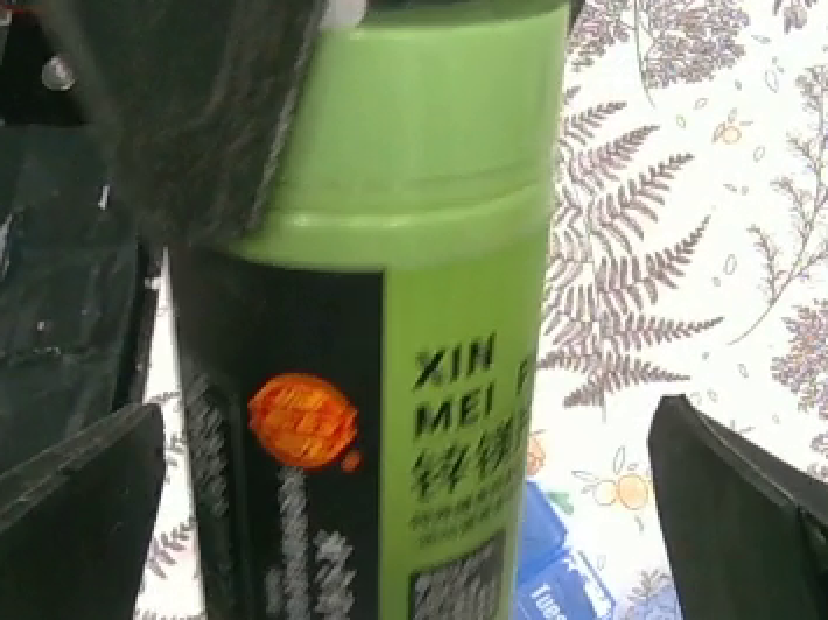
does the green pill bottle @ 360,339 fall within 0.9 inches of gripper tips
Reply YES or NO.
NO.
